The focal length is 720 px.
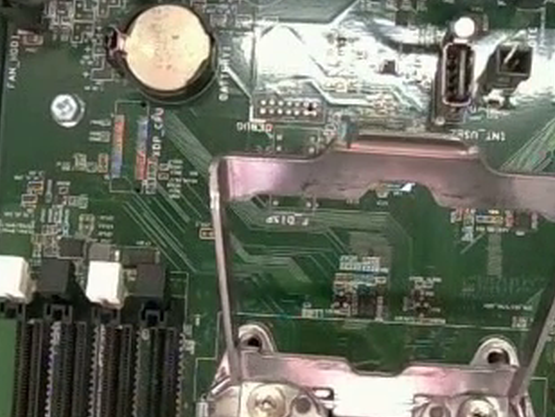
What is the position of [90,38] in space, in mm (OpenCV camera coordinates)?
(-44, -39, 175)

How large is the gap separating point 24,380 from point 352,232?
0.08 metres

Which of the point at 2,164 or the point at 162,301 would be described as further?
the point at 2,164

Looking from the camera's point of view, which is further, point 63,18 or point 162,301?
point 63,18

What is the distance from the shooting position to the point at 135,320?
159 millimetres

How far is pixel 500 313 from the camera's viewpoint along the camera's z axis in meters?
0.16

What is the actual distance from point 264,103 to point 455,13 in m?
0.05

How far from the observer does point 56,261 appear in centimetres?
15.0

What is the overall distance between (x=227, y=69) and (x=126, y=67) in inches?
0.89

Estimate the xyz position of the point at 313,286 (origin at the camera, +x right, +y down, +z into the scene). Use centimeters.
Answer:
(0.8, 1.8, 16.2)

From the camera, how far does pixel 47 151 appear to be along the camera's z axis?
0.564 ft

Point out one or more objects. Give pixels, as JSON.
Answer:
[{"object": "cpu cover", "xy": [403, 162]}]

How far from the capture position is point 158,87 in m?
0.17

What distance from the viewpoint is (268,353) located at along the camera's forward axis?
160mm

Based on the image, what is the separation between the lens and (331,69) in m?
0.17

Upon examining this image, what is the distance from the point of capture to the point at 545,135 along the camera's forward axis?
0.532ft

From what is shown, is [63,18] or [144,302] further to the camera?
[63,18]

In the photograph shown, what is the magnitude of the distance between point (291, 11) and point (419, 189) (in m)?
0.05
